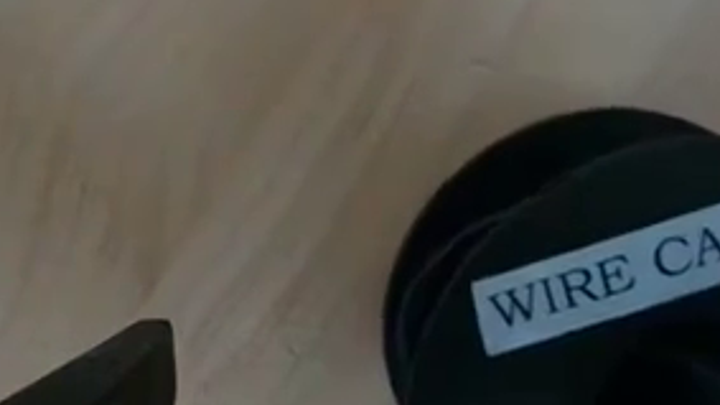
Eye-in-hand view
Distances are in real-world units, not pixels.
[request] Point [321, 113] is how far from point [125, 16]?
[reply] They're about 3.1 centimetres apart.
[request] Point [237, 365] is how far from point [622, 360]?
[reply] They're about 5.9 centimetres apart.
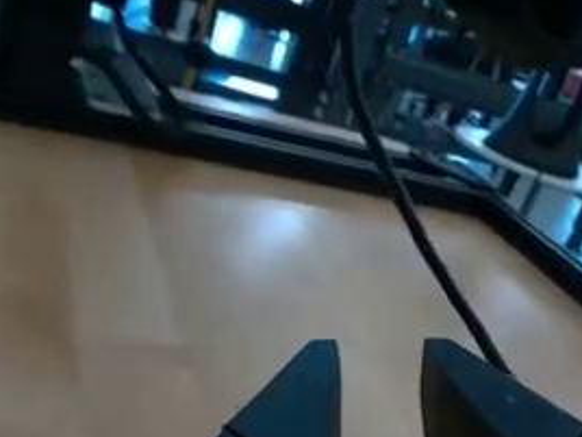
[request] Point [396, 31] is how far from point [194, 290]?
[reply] They're about 217.9 centimetres apart.
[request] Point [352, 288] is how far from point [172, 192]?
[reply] They're about 12.7 centimetres apart.
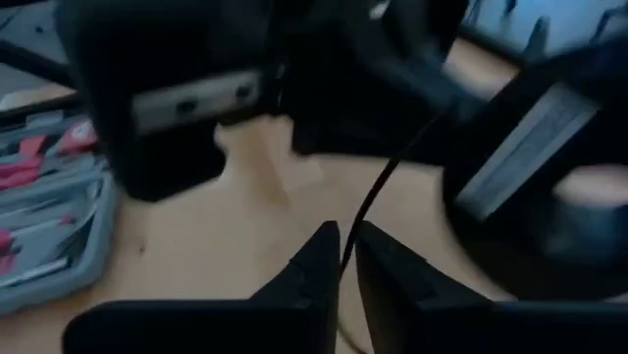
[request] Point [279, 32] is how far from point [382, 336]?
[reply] They're about 9.8 centimetres apart.
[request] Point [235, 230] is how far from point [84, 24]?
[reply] They're about 22.6 centimetres apart.
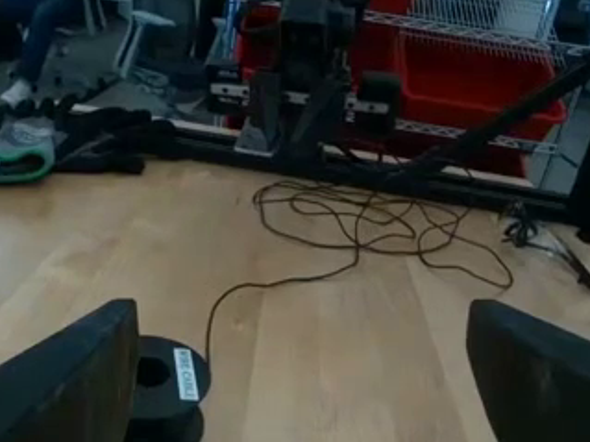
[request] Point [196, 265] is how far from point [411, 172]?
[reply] They're about 35.3 centimetres apart.
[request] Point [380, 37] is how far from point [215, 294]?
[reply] They're about 144.0 centimetres apart.
